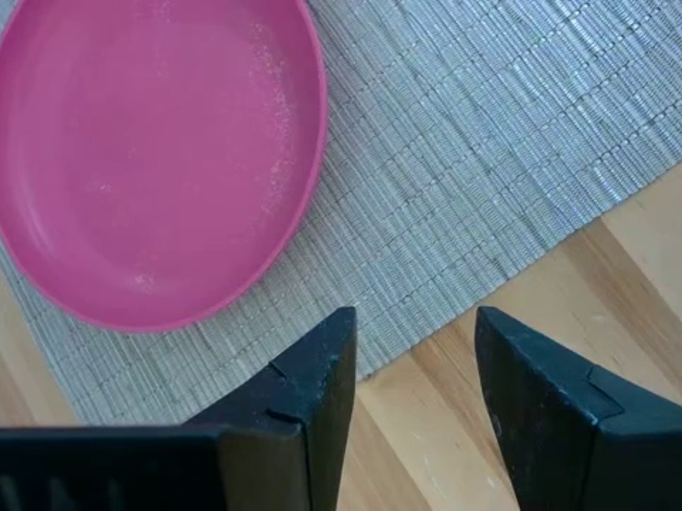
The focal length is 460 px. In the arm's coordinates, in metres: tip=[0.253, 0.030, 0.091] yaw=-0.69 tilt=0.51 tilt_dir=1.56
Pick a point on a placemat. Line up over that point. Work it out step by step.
Placemat: pixel (522, 105)
Where the gripper would land: (480, 303)
Error right in the picture: about 0.019 m
Error up in the picture: about 0.083 m
Picture right, in the arm's axes = (cos(yaw), sin(yaw)) = (cos(-0.69), sin(-0.69)) = (0.771, -0.637)
Picture up, in the arm's axes = (-sin(yaw), cos(yaw)) = (0.637, 0.771)
Move = error right * picture right + error up * picture up = 0.019 * (0.771, -0.637) + 0.083 * (0.637, 0.771) = (0.068, 0.052) m
New position = tip + move = (0.253, 0.030) + (0.068, 0.052) = (0.321, 0.082) m
Distance to move = sqrt(0.068^2 + 0.052^2) = 0.086 m
Already lined up (within 0.02 m)? 0.086 >= 0.02, so no
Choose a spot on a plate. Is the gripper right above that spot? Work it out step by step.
Plate: pixel (155, 107)
Where the gripper would land: (480, 303)
Error right in the picture: about -0.161 m
Error up in the picture: about 0.096 m
Picture right, in the arm's axes = (cos(yaw), sin(yaw)) = (cos(-0.69), sin(-0.69)) = (0.771, -0.637)
Picture up, in the arm's axes = (-sin(yaw), cos(yaw)) = (0.637, 0.771)
Move = error right * picture right + error up * picture up = -0.161 * (0.771, -0.637) + 0.096 * (0.637, 0.771) = (-0.063, 0.177) m
New position = tip + move = (0.253, 0.030) + (-0.063, 0.177) = (0.190, 0.207) m
Distance to move = sqrt((-0.063)^2 + 0.177^2) = 0.188 m
Lined up (within 0.02 m)? 0.188 >= 0.02, so no
